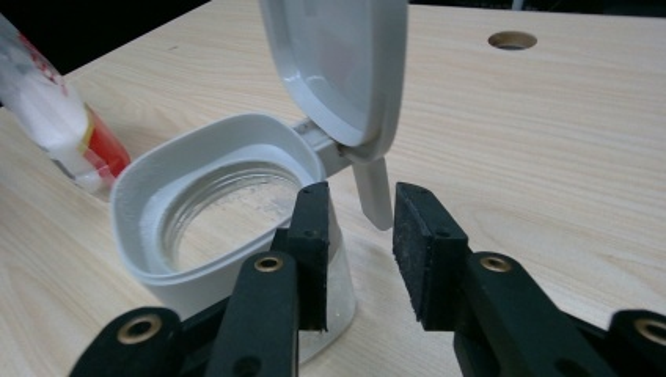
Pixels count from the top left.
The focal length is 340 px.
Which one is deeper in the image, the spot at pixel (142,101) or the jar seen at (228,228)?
the spot at pixel (142,101)
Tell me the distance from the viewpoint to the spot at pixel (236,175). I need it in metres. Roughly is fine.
0.16 metres
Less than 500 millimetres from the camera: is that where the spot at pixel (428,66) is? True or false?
true
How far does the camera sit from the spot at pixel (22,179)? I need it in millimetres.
324 millimetres
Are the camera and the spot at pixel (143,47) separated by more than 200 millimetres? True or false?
true
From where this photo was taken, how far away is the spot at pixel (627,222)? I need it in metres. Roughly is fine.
0.20 metres
